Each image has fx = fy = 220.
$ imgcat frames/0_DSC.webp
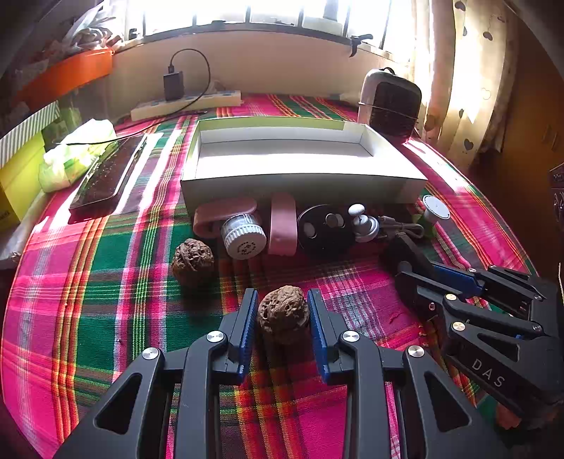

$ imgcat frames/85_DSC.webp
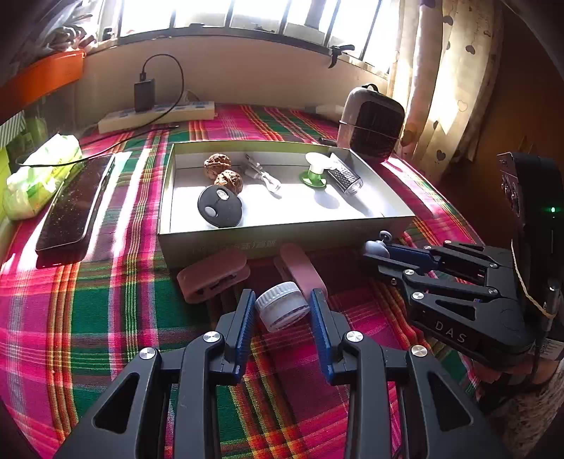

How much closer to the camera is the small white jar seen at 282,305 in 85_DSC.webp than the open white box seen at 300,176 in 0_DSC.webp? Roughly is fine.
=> 5 centimeters
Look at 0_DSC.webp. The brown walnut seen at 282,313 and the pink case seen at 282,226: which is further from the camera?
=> the pink case
